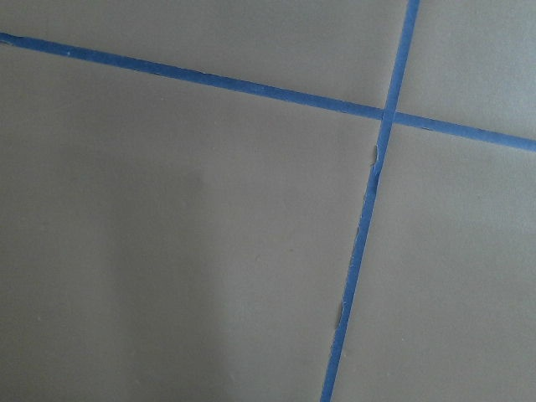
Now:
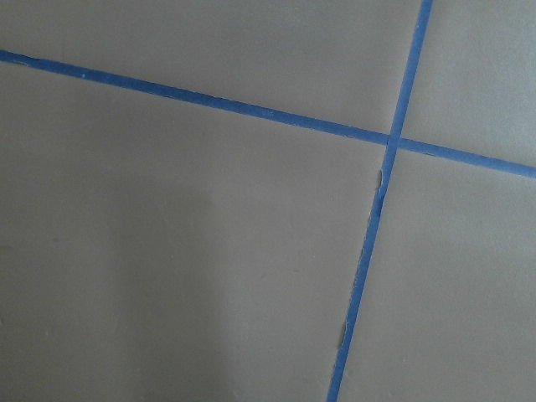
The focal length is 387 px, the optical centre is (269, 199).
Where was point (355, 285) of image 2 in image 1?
[352, 264]
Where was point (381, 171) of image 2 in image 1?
[376, 146]
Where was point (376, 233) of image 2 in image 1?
[372, 210]
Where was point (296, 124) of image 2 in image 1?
[289, 100]
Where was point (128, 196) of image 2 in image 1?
[118, 177]
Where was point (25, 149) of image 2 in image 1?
[11, 131]
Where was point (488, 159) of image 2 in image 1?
[486, 132]
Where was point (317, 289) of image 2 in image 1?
[313, 268]
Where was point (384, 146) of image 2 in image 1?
[379, 121]
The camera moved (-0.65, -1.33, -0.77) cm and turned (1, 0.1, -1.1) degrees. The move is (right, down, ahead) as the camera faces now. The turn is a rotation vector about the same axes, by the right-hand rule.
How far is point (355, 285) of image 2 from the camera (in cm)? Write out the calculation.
Same point in image 1: (352, 264)
Lens distortion: small
With the camera's turn undone = (352, 264) rotated by (-1, -0.1, 1.1) degrees = (350, 273)
Disparity in y = 273 - 285 = -12 px
Pixels from centre = 273 - 199 = 74 px
Depth = (focal length · move down - pixels from centre · move ahead) / disparity = (387 · (-1.33) - 74 · (-0.77)) / (-12) = (-514.71 - (-56.98)) / (-12) = -457.73 / (-12) = 38.1 cm
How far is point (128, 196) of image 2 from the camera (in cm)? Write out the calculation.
Same point in image 1: (118, 177)
Lens distortion: small
With the camera's turn undone = (118, 177) rotated by (-1, -0.1, 1.1) degrees = (118, 181)
Disparity in y = 181 - 196 = -15 px
Pixels from centre = 181 - 199 = -18 px
Depth = (focal length · move down - pixels from centre · move ahead) / disparity = (387 · (-1.33) - (-18) · (-0.77)) / (-15) = (-514.71 - 13.86) / (-15) = -528.57 / (-15) = 35.2 cm
